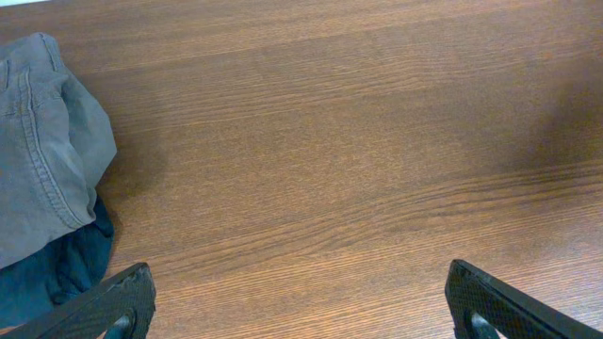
left/right shift for the dark blue cloth at (57, 268) = left 8.6 inches
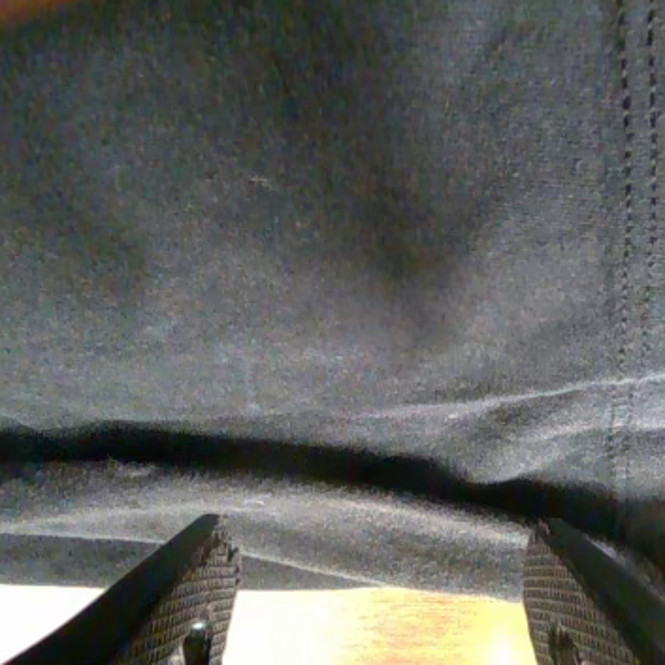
left/right shift for the stitched hem at (630, 211) = right 1.5 inches
